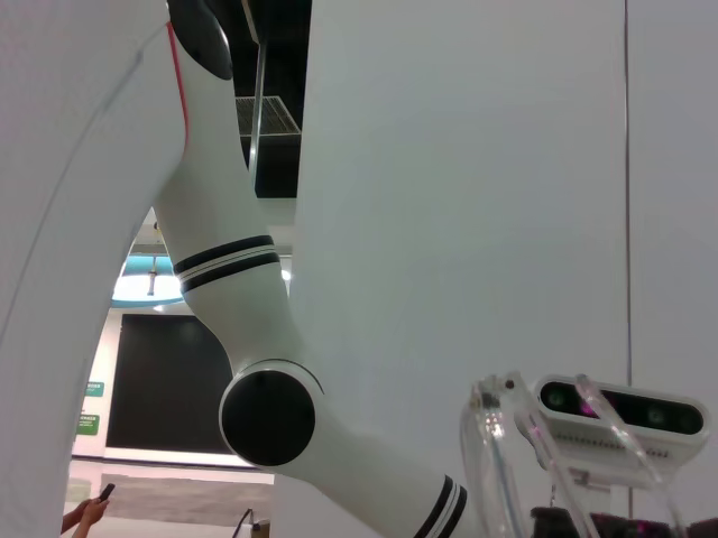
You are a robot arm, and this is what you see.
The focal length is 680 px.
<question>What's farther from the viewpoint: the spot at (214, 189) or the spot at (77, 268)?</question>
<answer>The farther one is the spot at (214, 189).</answer>
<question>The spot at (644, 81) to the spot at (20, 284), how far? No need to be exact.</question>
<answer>Around 73cm, point to point.</answer>
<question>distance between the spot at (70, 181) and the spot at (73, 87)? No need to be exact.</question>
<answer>Just about 3cm.</answer>
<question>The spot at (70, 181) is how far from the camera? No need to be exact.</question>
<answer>26cm from the camera.</answer>
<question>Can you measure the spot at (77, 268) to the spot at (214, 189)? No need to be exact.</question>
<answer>Just about 15cm.</answer>
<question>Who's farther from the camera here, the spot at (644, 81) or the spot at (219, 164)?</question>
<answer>It's the spot at (644, 81).</answer>
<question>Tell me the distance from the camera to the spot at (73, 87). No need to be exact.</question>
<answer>Close to 25cm.</answer>
